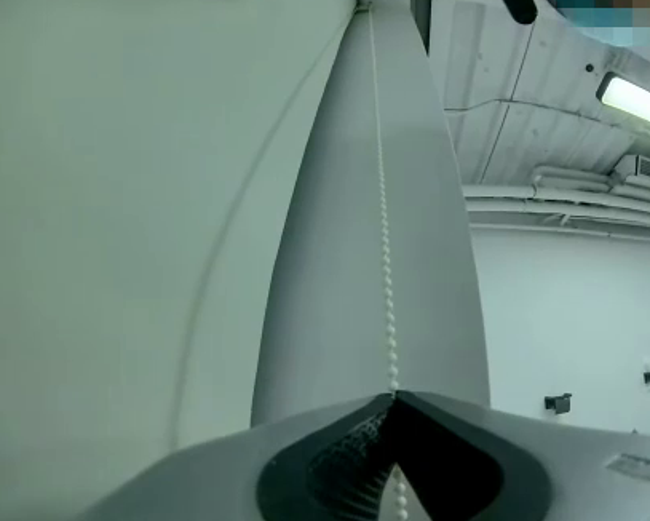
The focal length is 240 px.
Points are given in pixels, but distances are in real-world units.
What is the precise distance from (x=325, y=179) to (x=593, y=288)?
2396 millimetres

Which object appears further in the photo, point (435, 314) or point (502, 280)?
point (502, 280)

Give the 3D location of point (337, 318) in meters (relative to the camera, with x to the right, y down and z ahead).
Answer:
(0.010, 0.051, 0.207)

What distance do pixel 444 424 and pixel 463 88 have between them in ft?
5.71

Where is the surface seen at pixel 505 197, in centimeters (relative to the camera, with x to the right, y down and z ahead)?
(126.6, -49.1, 140.1)

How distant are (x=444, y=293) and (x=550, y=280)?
2058 millimetres

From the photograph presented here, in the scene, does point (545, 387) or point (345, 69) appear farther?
point (545, 387)

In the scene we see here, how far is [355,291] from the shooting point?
21.4 cm

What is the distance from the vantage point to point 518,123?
1.20 metres

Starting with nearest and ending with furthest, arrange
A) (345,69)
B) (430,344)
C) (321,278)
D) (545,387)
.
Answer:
(430,344)
(321,278)
(345,69)
(545,387)

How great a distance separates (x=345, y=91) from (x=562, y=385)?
213.2 cm

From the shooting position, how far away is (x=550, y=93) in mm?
938

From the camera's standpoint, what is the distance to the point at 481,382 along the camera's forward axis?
0.15 meters

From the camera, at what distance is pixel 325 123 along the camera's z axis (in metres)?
0.34

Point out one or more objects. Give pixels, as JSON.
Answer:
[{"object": "bead chain", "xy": [384, 242]}]

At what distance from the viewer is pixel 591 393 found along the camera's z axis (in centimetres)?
91.6

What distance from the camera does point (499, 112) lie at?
1199mm

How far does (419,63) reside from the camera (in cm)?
39.2
